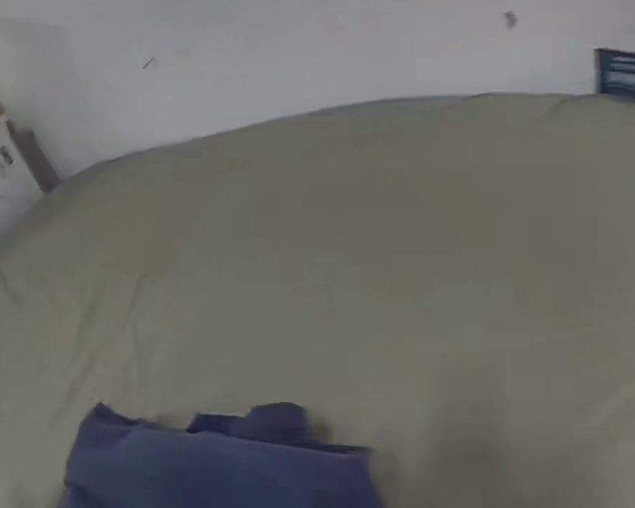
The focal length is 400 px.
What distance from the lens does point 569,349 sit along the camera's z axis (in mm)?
268

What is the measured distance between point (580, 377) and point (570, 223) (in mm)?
212

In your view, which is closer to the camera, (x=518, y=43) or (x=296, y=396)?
(x=296, y=396)

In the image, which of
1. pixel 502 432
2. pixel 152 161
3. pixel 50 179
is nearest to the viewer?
pixel 502 432

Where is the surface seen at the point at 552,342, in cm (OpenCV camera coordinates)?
(18.4, 5.7, 27.7)

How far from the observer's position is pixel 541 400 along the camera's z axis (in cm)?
24.0

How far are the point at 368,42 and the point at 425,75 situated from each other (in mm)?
163

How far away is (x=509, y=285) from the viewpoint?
337 millimetres

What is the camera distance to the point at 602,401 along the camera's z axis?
0.227m

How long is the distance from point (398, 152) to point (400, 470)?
518 mm

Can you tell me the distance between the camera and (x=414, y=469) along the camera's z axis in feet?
0.722

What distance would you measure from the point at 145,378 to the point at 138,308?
4.73 inches

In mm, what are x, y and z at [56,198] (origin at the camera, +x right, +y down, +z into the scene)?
(-784, -214, 1072)

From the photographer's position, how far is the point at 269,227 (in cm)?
51.5

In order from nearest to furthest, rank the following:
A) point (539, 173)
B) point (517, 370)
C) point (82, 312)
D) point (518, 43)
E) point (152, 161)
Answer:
point (517, 370) < point (82, 312) < point (539, 173) < point (518, 43) < point (152, 161)

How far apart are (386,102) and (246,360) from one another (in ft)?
2.766

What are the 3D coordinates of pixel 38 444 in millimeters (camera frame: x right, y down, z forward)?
(-268, 172, 290)

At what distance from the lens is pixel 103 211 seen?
0.785 meters

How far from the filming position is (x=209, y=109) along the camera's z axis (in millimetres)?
1152

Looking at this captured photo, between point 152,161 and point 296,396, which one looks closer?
point 296,396

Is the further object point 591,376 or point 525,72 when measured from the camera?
point 525,72

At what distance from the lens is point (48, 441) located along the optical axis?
29.1cm

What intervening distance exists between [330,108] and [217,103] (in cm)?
32.7
